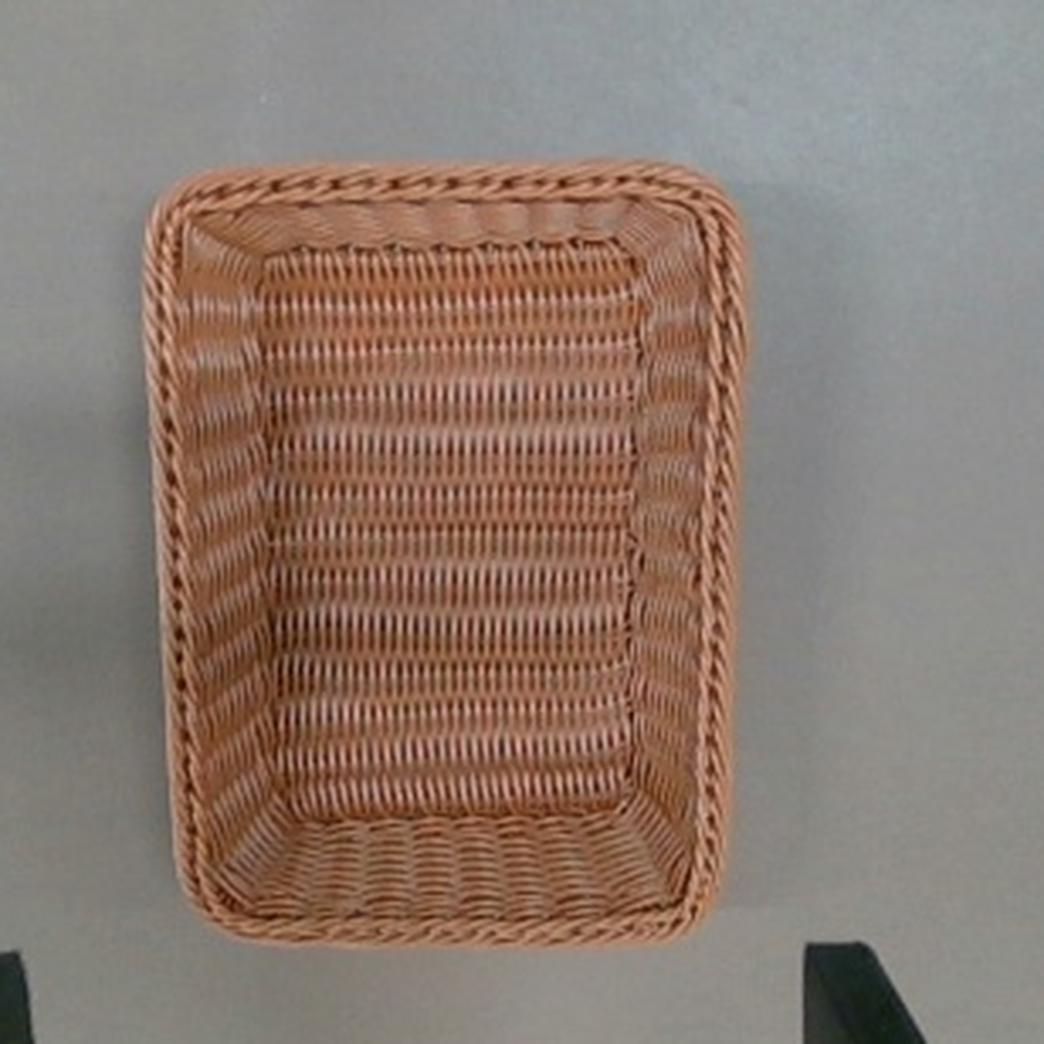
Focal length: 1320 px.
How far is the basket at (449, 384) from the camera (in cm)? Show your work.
Physical size ~ 33.3 cm
Opposite edges: (445, 167), (445, 940)
Size in the image = 940 - 167 = 773 px
Depth = focal length * physical size / size in the image = 1320 * 33.3 / 773 = 56.9 cm
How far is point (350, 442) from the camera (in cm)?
60.3
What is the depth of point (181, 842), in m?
0.580
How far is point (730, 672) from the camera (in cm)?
56.2
